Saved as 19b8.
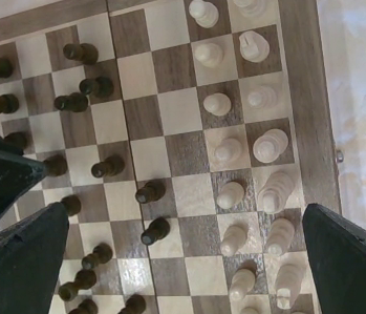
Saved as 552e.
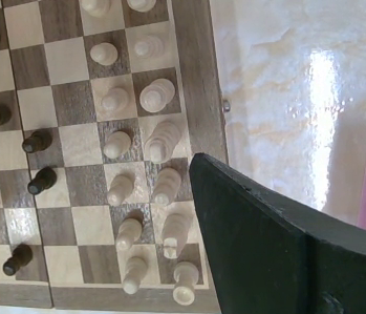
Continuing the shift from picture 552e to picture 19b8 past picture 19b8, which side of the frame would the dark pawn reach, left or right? Right
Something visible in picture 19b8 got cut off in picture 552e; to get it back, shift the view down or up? Up
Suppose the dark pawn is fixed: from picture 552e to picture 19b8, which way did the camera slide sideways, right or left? Left
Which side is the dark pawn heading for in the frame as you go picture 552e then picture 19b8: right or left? Right
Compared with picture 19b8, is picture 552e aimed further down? Yes
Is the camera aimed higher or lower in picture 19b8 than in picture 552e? Higher
